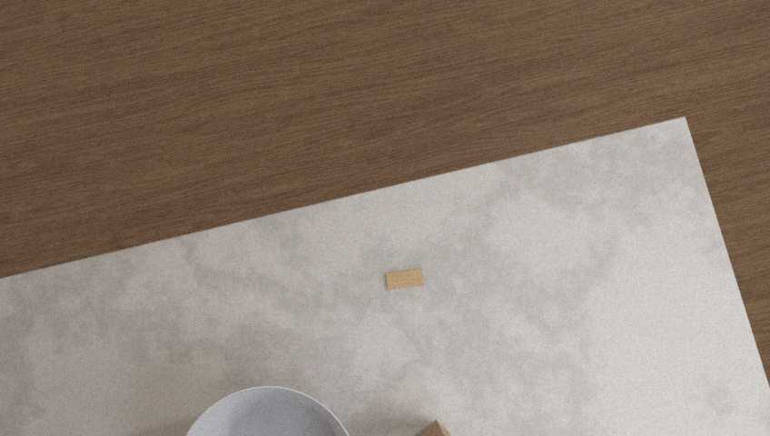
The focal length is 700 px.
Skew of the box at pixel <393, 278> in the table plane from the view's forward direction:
82°
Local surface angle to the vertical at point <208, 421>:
11°
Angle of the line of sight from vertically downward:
8°
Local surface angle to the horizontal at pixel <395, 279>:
0°
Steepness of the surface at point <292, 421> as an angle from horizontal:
0°
